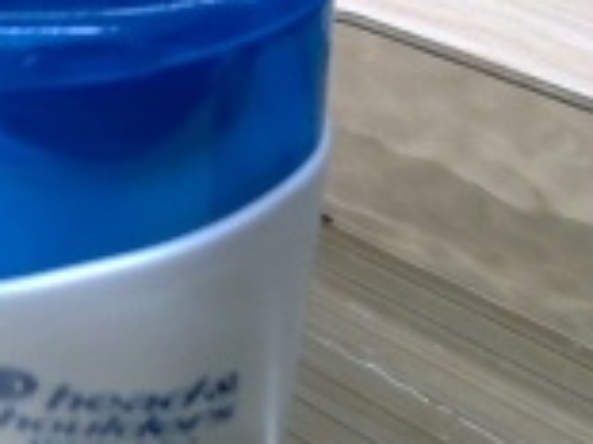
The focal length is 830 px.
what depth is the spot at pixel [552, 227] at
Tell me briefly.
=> Roughly 23.6 cm.
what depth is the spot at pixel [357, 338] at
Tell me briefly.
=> Roughly 24.7 cm.
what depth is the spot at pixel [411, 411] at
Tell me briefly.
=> Roughly 23.4 cm.
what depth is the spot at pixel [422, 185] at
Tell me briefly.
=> Roughly 24.8 cm.
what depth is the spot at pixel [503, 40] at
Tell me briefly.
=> Roughly 34.6 cm.
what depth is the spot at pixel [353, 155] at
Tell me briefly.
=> Roughly 25.2 cm.
